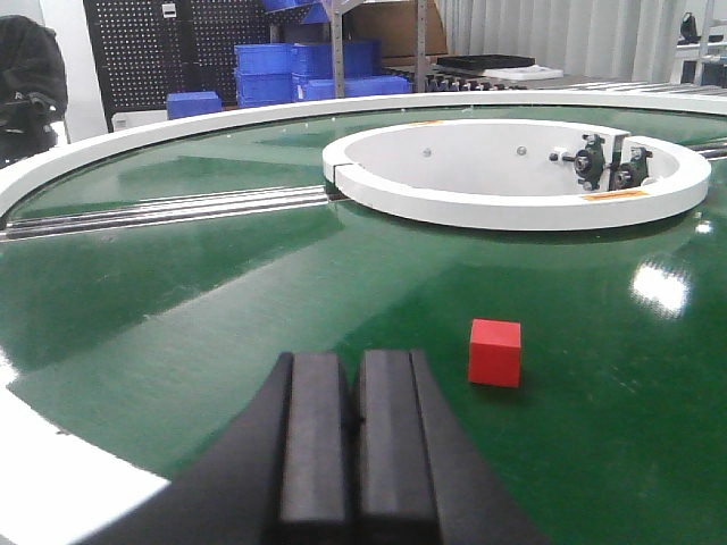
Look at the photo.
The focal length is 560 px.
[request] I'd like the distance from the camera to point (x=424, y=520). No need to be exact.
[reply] I'd say 8 centimeters.
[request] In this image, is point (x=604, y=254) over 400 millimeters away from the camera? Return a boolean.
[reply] true
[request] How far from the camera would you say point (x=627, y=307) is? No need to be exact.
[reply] It's about 51 centimeters away.
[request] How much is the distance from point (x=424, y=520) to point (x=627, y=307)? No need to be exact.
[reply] About 50 centimeters.
